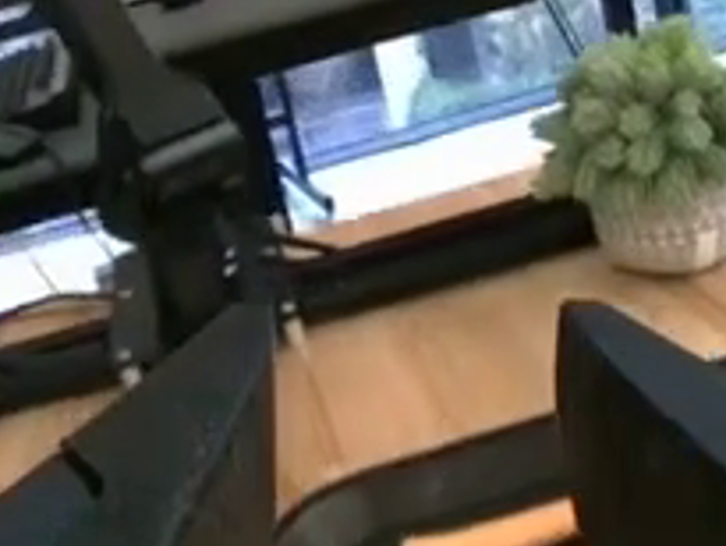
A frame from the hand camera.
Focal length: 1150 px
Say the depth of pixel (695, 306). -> 66.7 centimetres
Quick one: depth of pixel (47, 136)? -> 112.4 centimetres
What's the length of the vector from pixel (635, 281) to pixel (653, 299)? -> 2.8 centimetres
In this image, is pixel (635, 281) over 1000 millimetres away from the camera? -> nope
